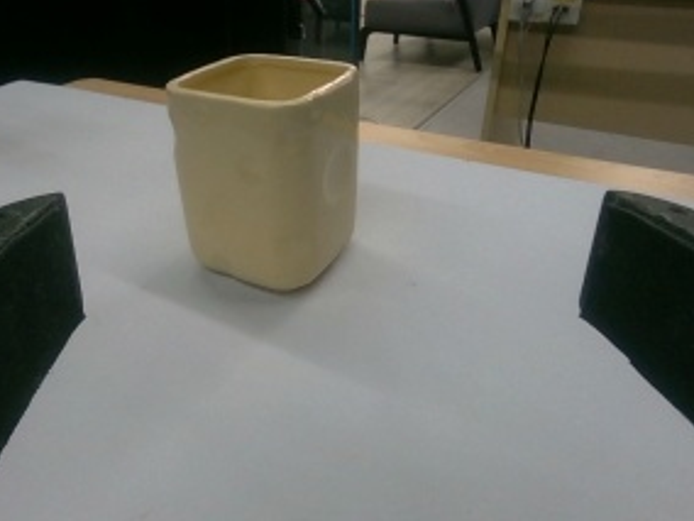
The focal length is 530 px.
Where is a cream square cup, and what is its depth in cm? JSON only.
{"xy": [262, 108], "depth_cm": 23.9}
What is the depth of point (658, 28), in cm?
128.5
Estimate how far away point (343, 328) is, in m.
0.27
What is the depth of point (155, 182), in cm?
43.3
